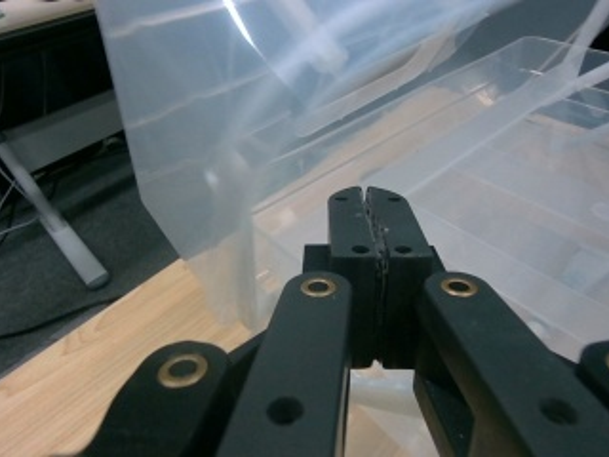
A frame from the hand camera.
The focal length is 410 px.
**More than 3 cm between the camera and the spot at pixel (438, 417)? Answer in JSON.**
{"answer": true}

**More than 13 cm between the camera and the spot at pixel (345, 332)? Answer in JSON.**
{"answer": false}

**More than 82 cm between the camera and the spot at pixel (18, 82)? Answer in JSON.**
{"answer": true}

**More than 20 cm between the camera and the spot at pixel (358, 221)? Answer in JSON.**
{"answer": false}

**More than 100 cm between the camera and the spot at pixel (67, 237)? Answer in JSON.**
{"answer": true}

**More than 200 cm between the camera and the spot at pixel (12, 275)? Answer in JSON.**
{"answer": false}

